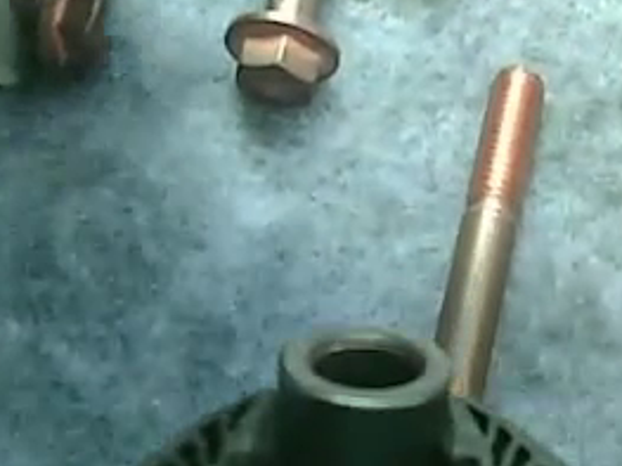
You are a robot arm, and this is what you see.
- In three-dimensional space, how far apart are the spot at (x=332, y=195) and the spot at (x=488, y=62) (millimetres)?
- 39 millimeters
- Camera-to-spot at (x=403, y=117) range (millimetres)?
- 193 millimeters
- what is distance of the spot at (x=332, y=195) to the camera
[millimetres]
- 189 millimeters
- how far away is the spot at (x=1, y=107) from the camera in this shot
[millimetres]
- 198 millimeters
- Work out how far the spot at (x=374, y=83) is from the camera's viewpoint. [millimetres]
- 195 millimeters
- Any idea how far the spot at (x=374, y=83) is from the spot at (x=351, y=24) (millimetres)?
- 13 millimeters
